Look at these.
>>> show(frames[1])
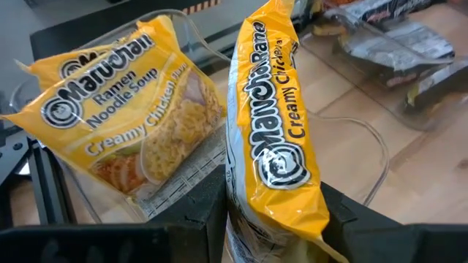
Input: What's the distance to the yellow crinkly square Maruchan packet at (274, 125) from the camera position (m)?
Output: The yellow crinkly square Maruchan packet at (274, 125) sits about 0.075 m away.
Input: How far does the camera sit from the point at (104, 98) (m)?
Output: Roughly 0.178 m from the viewpoint.
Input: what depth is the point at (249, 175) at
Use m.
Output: It's about 0.070 m away.
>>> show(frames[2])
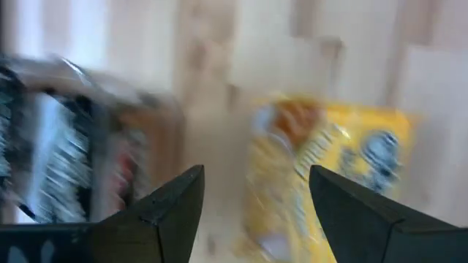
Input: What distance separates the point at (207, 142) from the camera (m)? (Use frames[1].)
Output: About 0.229 m.
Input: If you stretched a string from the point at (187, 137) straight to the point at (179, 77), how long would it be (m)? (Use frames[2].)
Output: About 0.056 m, straight-line.
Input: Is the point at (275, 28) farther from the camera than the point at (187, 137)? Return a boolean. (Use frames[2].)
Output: False
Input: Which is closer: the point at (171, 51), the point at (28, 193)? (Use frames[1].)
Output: Should be the point at (171, 51).
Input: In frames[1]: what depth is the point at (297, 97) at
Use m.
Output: 0.084 m or so.
